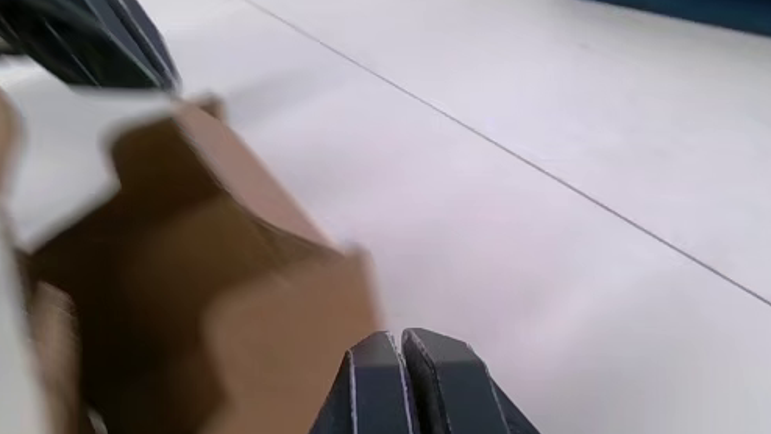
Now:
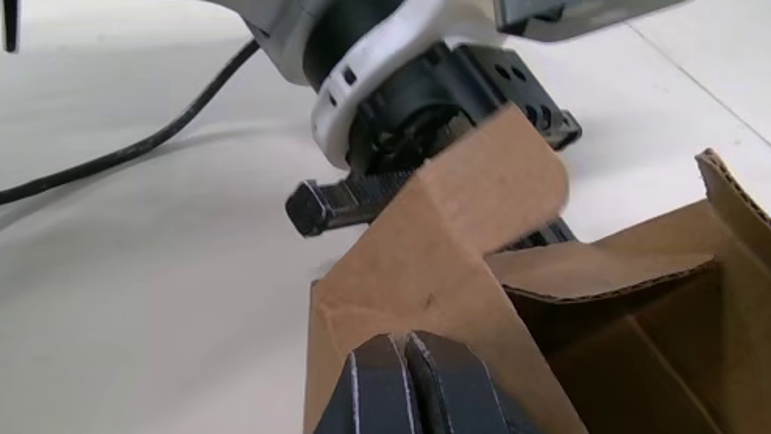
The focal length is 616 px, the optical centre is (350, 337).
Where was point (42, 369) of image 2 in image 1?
out of view
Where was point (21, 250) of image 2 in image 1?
out of view
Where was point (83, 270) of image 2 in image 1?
out of view
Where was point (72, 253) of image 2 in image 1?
out of view
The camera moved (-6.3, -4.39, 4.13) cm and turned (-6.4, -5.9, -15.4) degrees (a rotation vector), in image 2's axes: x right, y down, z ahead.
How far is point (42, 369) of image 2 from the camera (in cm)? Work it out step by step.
In image 1: out of view, so can't triangulate
Depth: about 19.4 cm
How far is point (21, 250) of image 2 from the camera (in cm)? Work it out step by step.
In image 1: out of view, so can't triangulate
Depth: about 22.4 cm
